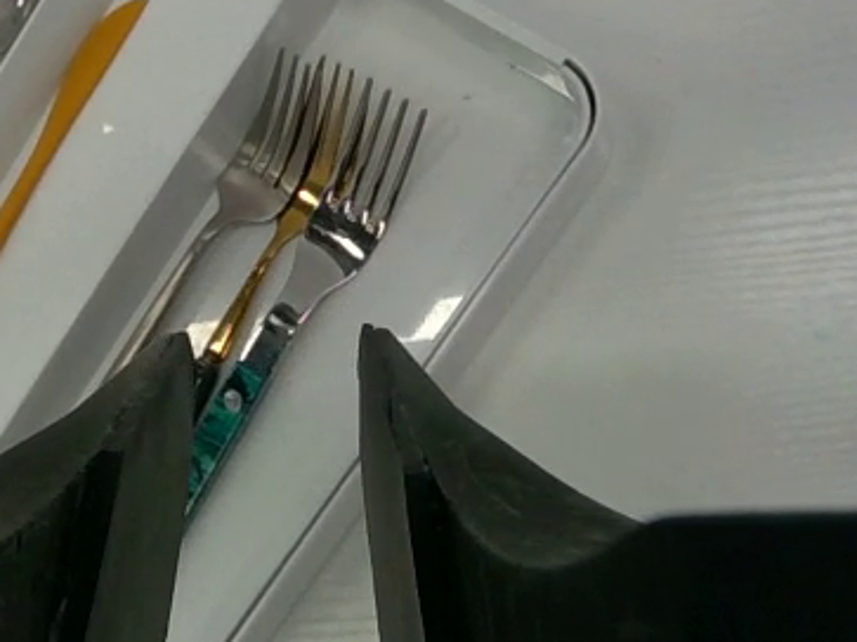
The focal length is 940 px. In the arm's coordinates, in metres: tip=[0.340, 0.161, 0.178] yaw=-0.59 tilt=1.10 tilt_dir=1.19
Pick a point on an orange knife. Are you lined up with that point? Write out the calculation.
Orange knife: at (20, 201)
Going straight down, the gripper lands at: (480, 381)
Offset right in the picture ≈ -0.168 m
Offset up in the picture ≈ 0.071 m
Picture right, in the arm's axes = (cos(yaw), sin(yaw)) = (cos(-0.59), sin(-0.59)) = (0.831, -0.556)
Picture up, in the arm's axes = (-sin(yaw), cos(yaw)) = (0.556, 0.831)
Move = offset right × picture right + offset up × picture up = -0.168 × (0.831, -0.556) + 0.071 × (0.556, 0.831) = (-0.100, 0.152) m
Goal = tip + move = (0.340, 0.161) + (-0.100, 0.152) = (0.240, 0.313) m
Length of the move = √((-0.100)² + 0.152²) = 0.182 m
Lined up (within 0.02 m)? 0.182 ≥ 0.02, so no
